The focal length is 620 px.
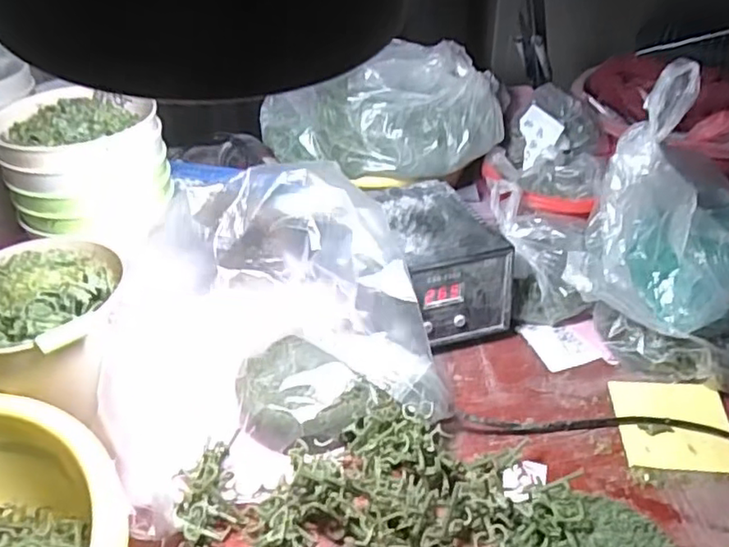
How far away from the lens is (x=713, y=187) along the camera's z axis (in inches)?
18.80

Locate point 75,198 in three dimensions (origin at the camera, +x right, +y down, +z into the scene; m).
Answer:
(-0.202, -0.052, 0.432)

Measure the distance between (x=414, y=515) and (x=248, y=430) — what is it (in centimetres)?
13.2

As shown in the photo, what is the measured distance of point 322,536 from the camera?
1.258ft

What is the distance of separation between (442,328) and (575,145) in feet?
0.813

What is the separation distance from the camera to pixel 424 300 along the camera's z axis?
18.73 inches

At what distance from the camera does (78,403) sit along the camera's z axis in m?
0.377

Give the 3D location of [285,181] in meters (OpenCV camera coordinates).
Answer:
(-0.059, -0.068, 0.460)

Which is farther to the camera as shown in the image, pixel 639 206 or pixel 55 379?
pixel 639 206

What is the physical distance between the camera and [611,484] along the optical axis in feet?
1.344

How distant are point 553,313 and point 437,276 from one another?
11.8 cm

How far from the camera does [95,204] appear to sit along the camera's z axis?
17.01 inches

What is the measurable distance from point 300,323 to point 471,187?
30.2cm

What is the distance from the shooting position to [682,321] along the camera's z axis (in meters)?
0.439

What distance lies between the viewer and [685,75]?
0.405m

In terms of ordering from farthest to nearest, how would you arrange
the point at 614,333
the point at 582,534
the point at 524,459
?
the point at 614,333 > the point at 524,459 > the point at 582,534

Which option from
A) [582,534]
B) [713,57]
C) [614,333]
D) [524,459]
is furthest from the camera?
[713,57]

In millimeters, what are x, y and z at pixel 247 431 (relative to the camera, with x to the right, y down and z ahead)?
(-81, 110, 430)

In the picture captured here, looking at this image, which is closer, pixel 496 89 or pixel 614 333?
pixel 614 333

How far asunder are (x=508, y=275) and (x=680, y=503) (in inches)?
7.55

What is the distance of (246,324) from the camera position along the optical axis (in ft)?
1.523

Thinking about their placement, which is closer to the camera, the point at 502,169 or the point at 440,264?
the point at 440,264

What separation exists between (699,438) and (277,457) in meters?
0.294
